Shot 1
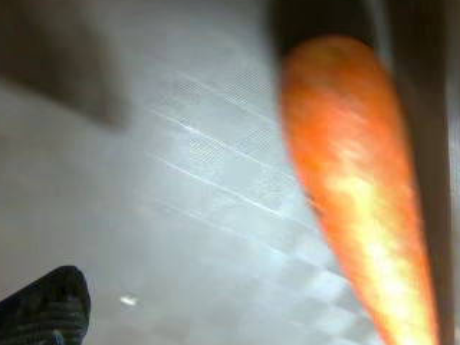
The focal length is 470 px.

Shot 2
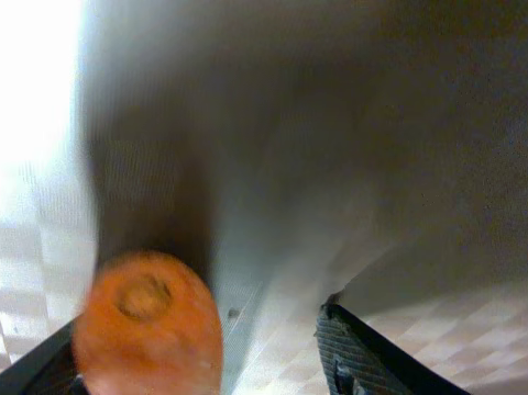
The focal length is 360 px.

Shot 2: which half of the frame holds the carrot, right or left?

left

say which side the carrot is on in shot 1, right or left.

right

